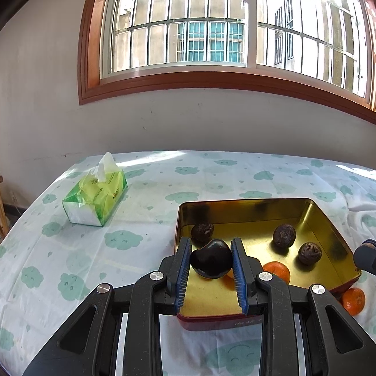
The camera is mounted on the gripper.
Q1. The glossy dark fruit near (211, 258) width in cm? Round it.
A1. 3 centimetres

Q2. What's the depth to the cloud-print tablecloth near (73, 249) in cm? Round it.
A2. 23 centimetres

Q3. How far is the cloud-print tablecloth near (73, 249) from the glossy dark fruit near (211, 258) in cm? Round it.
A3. 27 centimetres

